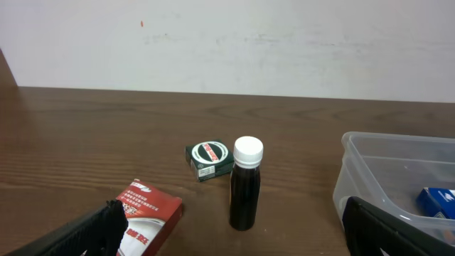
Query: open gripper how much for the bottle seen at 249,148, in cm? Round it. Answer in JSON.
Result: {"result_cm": 3}
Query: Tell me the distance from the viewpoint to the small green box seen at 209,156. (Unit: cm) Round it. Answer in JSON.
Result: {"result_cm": 35}
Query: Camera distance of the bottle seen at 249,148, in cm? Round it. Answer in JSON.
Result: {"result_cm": 23}
